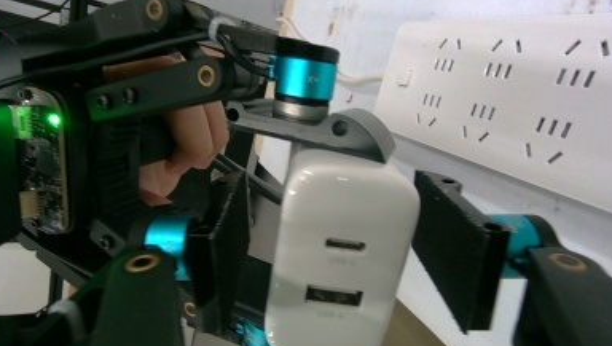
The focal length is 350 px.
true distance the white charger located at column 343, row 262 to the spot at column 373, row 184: 1.5 centimetres
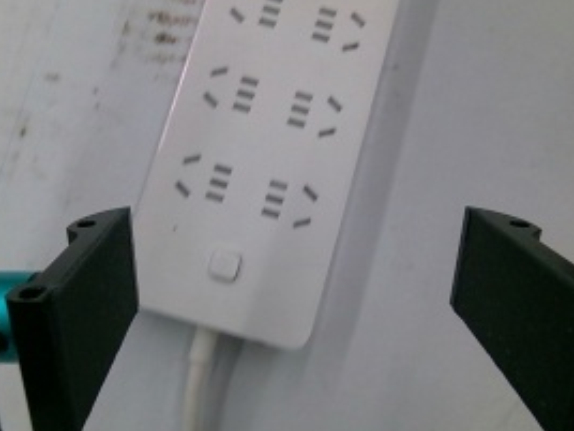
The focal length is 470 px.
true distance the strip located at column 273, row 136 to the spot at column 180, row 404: 13.2 centimetres
